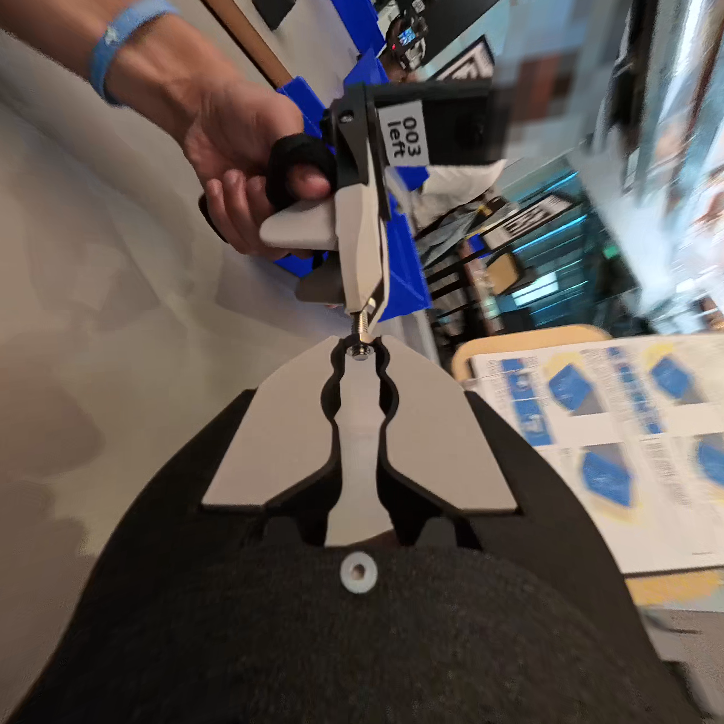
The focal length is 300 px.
Seen from the camera, the point at x=427, y=492 lies at a depth of 6.5 centimeters.
Seen from the camera, the point at x=191, y=500 lies at a depth of 6.3 centimeters.
Seen from the camera, the point at x=406, y=533 lies at a depth of 31.8 centimeters.
Seen from the camera, the point at x=45, y=154 lies at a depth of 20.6 centimeters.
Seen from the camera, the point at x=437, y=195 lies at a depth of 125.6 centimeters.
Seen from the camera, the point at x=10, y=430 lies at a depth of 15.3 centimeters.
The estimated depth of the point at x=519, y=276 from the camera is 256.3 centimeters.
The vector from the point at x=191, y=500 to the point at x=519, y=276 has a length of 294.3 centimeters.
